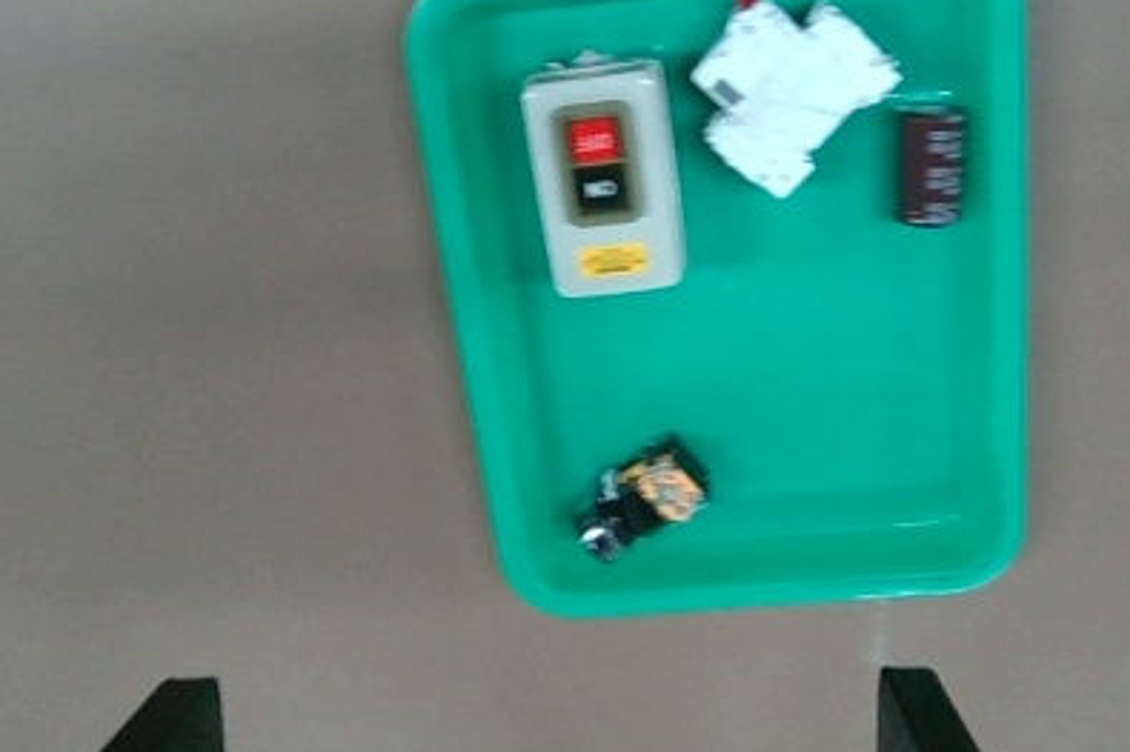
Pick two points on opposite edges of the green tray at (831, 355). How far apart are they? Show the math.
Physical size ≈ 26.5 cm
Edges: (449, 298), (1024, 246)
Apparent size = √((1024 − 449)² + (298 − 246)²) = 577 px
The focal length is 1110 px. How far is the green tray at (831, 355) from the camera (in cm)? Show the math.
Distance = focal length × physical size / apparent size = 1110 × 26.5 / 577 = 51.0 cm
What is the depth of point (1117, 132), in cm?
50.4
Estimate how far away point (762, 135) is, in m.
0.48
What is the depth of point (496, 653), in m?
0.63
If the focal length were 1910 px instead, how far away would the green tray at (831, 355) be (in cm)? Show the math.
Distance = focal length × physical size / apparent size = 1910 × 26.5 / 577 = 87.7 cm
